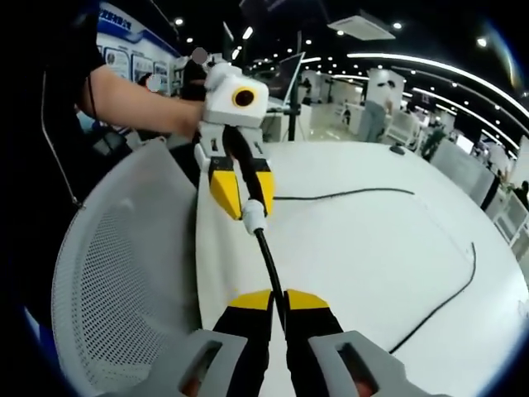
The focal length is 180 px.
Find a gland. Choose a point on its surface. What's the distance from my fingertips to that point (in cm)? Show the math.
Where the fingertips would meet: pixel (276, 285), depth ≈ 12.5 cm
Gland: pixel (252, 217), depth ≈ 14.5 cm
Ahead = object depth - fingertip depth = 14.5 - 12.5 = 2.0 cm
Right of the fingertips ≈ -1.9 cm
Down from the fingertips ≈ -5.1 cm
Straight-line distance = sqrt(ahead^2 + right^2 + down^2) = sqrt(2.0^2 + (-1.9)^2 + (-5.1)^2) = 5.8 cm
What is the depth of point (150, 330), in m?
0.122
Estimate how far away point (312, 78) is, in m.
4.615
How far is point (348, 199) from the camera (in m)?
0.385
